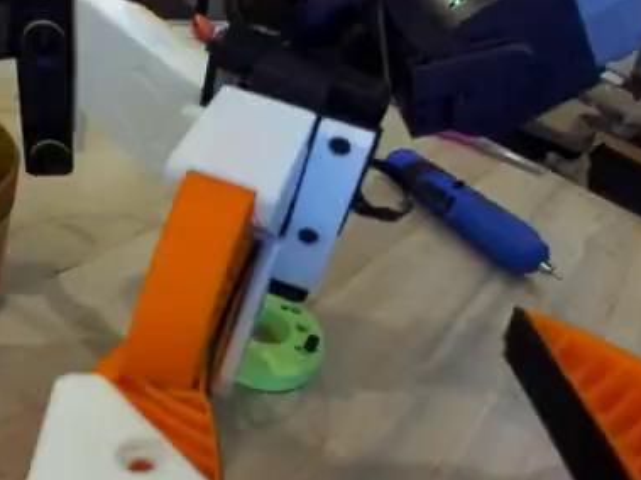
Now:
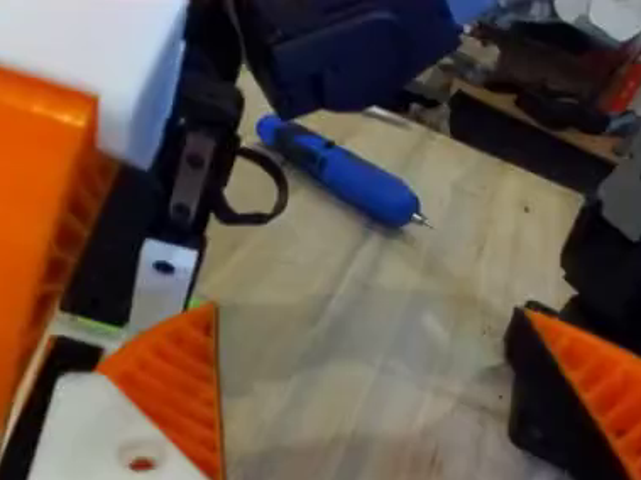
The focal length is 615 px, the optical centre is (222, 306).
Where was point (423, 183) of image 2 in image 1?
[554, 234]
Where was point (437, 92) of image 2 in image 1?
[578, 143]
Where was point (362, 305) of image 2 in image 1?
[478, 346]
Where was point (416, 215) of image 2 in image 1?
[544, 264]
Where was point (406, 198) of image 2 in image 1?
[535, 245]
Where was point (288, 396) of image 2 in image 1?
[393, 423]
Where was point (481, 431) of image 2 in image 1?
out of view
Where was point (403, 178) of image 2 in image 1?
[533, 225]
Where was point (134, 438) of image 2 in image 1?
moved
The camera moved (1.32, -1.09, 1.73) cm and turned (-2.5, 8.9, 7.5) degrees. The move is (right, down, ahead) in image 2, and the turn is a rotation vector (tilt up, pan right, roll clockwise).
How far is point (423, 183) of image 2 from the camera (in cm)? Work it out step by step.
Match in image 1: (554, 234)
Lens distortion: small
Corrected for the turn = (554, 234) rotated by (2.5, -8.9, -7.5) degrees = (429, 178)
Shift in x = 429 − 423 = 6 px, too small to triangulate
Depth ≈ 74.6 cm
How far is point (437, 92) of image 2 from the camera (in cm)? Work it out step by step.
Match in image 1: (578, 143)
Lens distortion: small
Corrected for the turn = (578, 143) rotated by (2.5, -8.9, -7.5) degrees = (440, 90)
Shift in x = 440 − 437 = 3 px, too small to triangulate
Depth ≈ 143.5 cm
